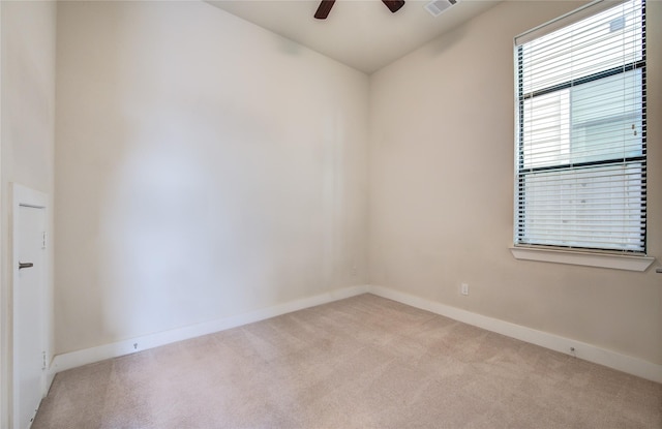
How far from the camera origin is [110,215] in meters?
2.29

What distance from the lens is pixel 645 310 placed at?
6.62 ft

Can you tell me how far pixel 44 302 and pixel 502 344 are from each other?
3.52 meters

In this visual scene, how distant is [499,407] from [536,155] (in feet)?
6.97

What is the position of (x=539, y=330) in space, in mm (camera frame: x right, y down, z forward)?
(1870, 1039, 2494)

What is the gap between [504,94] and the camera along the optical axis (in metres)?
2.73

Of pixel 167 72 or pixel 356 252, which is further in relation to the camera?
pixel 356 252

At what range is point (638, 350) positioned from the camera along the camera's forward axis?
2035mm

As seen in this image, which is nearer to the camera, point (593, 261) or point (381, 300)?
point (593, 261)

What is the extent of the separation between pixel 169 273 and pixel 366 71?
12.1ft

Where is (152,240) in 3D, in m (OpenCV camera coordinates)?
(-1.58, 0.23, 2.46)

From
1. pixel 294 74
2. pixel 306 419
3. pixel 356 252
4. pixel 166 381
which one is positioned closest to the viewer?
pixel 306 419

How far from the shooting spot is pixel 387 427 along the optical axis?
152 cm

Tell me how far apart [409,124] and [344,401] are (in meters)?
3.17

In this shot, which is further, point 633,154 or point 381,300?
point 381,300

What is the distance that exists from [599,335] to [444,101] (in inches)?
104

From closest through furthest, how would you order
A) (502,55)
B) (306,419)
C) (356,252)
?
(306,419)
(502,55)
(356,252)

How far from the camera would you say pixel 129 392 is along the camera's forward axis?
1.84 meters

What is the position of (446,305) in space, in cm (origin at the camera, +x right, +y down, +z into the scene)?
(133, 105, 320)

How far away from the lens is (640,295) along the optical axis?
6.68 feet

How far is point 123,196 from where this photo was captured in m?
2.34

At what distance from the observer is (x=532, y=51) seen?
2.60m

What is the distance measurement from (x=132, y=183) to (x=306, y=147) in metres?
1.89
